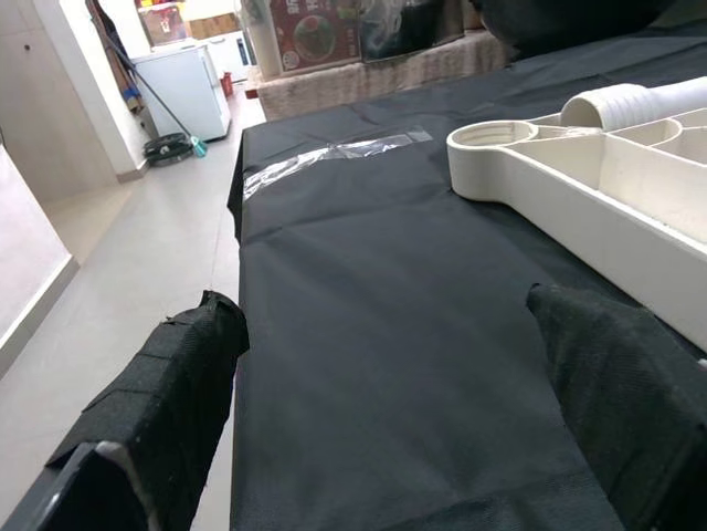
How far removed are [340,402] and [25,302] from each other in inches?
74.87

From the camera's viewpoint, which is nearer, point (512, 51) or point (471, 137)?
point (471, 137)

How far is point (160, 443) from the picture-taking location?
2.58 inches

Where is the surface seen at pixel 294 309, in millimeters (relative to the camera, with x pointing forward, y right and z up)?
(221, -33, -21)

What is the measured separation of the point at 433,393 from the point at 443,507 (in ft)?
0.138

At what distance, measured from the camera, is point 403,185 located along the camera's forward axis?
0.324 meters

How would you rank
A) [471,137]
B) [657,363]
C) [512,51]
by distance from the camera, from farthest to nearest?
[512,51]
[471,137]
[657,363]

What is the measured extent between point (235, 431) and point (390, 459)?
5.9cm

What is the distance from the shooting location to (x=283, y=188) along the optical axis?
1.200 feet

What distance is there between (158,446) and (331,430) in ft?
0.323

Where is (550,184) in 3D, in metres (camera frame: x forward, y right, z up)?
(0.223, 0.092, 0.040)

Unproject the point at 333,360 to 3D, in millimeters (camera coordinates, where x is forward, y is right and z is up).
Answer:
(186, -12, -39)

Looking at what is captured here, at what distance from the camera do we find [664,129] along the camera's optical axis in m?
0.250

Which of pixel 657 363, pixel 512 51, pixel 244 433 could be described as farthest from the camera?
pixel 512 51

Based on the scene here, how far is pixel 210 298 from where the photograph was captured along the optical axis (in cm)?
10.0

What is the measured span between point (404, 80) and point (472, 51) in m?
0.152

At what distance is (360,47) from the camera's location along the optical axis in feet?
3.087

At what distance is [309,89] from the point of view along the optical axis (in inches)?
37.45

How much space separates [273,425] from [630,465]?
121 millimetres

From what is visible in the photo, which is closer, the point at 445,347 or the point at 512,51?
the point at 445,347

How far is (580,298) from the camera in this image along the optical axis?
89 mm

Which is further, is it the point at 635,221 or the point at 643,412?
the point at 635,221

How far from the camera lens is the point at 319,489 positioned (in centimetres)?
13.8
